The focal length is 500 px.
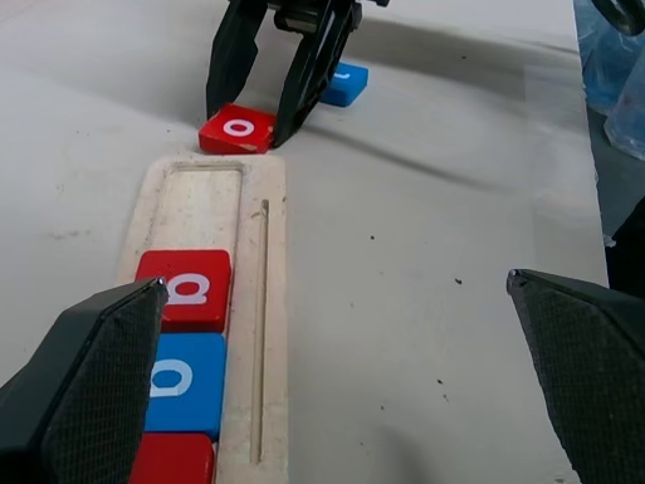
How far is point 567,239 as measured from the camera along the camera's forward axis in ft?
0.67

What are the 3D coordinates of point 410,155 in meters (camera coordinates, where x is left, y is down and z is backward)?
(-0.042, -0.041, -0.240)

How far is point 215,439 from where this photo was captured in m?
0.13

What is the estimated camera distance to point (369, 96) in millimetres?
279

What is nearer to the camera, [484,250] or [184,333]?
[184,333]

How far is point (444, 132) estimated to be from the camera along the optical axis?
25.7cm

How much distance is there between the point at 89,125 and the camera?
0.810 ft

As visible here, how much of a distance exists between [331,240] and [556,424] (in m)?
0.12

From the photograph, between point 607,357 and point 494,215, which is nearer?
point 607,357

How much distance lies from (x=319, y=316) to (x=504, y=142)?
0.478 feet

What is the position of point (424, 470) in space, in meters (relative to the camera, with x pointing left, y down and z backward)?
(-0.028, 0.062, -0.132)

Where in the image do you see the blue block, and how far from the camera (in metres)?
[345,84], 0.265 metres

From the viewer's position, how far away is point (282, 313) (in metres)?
0.17

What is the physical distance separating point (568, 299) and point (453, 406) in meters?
0.07

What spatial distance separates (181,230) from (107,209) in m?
0.04

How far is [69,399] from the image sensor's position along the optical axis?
0.06m

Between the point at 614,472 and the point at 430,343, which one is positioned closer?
the point at 614,472

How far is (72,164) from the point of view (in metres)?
0.22
